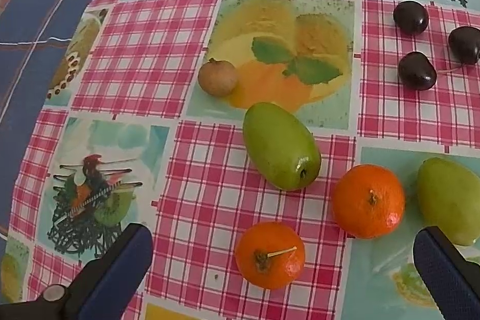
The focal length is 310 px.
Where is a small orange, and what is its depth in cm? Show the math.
Position in the image: (370, 197)
Endpoints: (366, 238), (370, 164)
Apparent size = sqrt((370 - 366)^2 + (238 - 164)^2) = 74 px
True size: about 3.8 cm
Depth = focal length * true size / apparent size = 310 * 3.8 / 74 = 15.9 cm
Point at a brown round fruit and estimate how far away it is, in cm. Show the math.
Position in the image: (216, 75)
Endpoints: (198, 74), (237, 81)
Apparent size = sqrt((237 - 198)^2 + (81 - 74)^2) = 40 px
True size: about 2.7 cm
Depth = focal length * true size / apparent size = 310 * 2.7 / 40 = 20.9 cm
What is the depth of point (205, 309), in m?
0.166
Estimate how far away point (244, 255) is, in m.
0.151
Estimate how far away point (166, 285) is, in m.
0.174
